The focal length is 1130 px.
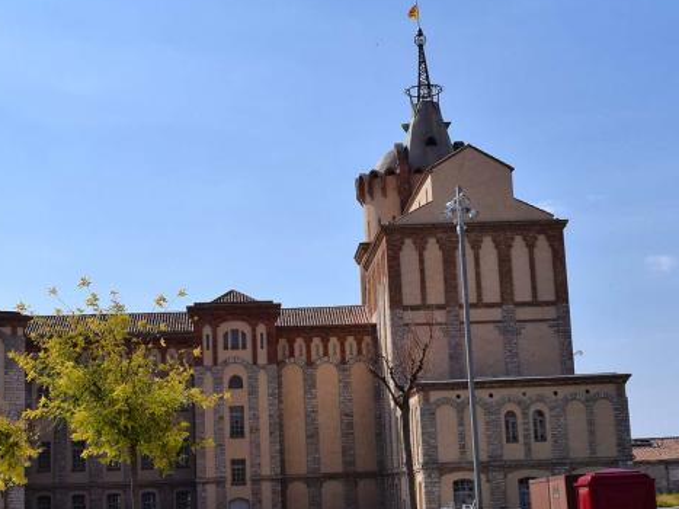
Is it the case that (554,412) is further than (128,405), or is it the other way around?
(554,412)

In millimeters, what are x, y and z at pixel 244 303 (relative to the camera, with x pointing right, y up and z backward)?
(-5174, -2659, -61857)

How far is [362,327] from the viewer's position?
63.7 metres

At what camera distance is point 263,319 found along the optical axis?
204 feet

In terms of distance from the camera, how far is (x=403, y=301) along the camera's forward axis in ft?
185

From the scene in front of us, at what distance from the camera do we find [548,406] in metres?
50.9

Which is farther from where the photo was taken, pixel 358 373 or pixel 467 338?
pixel 358 373

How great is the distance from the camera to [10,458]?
34266 millimetres

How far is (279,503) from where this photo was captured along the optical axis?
199 ft

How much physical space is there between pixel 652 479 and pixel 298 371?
3054 centimetres

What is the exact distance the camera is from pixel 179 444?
30.2 m

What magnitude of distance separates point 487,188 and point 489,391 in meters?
11.6

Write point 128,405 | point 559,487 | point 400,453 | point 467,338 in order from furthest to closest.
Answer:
point 400,453 → point 467,338 → point 559,487 → point 128,405

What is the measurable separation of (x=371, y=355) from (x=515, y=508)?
16.0 meters

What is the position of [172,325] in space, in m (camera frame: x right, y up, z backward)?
(-9.95, -4.20, -67.07)

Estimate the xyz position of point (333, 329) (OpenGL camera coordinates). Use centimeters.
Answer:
(-34, -416, -6332)

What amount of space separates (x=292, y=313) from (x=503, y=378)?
1793 centimetres

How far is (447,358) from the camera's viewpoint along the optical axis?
2191 inches

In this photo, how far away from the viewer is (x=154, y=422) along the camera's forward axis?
2958cm

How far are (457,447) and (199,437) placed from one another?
17739 millimetres

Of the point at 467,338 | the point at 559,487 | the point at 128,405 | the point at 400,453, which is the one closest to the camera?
the point at 128,405

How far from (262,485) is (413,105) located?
25893 millimetres
